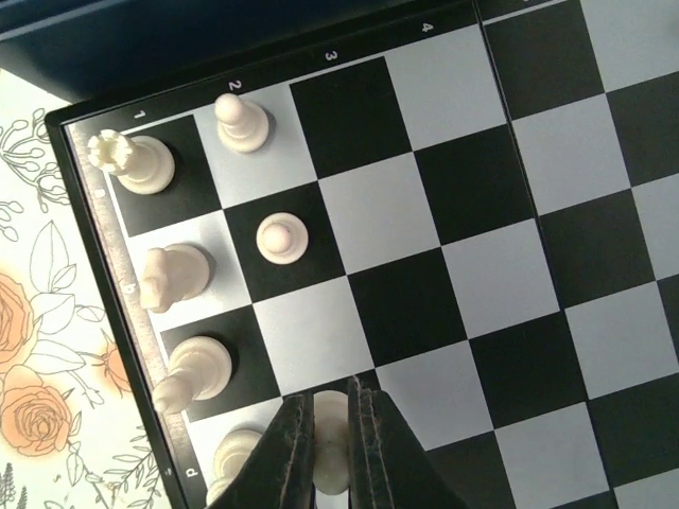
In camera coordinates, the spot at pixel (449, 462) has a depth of 5.9 inches.
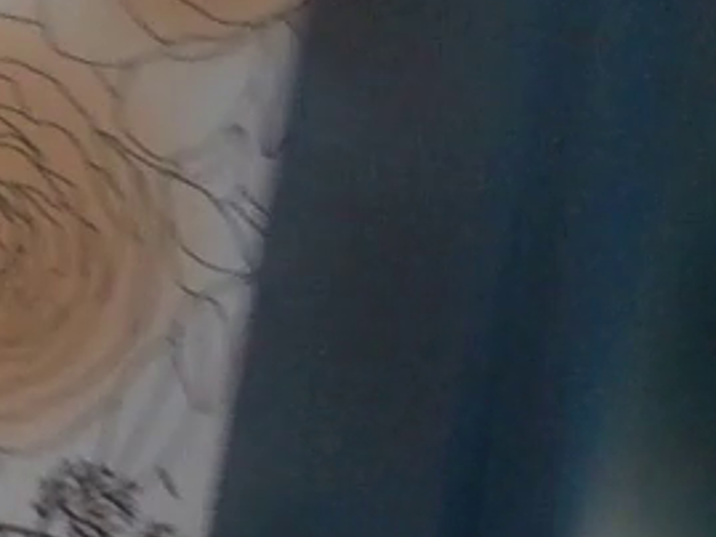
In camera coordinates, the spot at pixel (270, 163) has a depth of 4.6 inches.
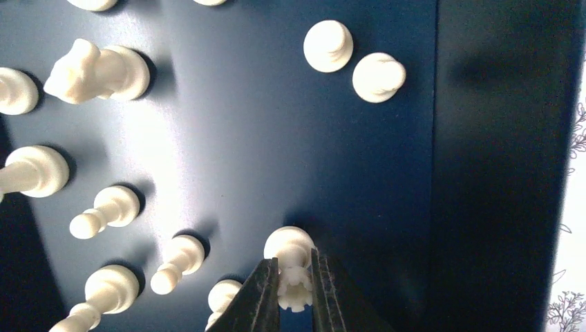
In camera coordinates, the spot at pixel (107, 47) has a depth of 3.7 inches.
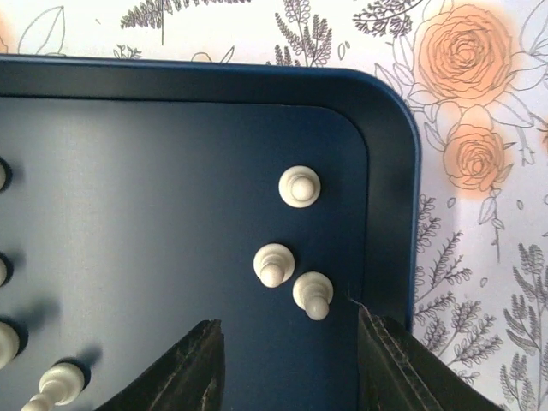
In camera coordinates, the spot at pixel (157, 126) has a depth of 5.6 inches.
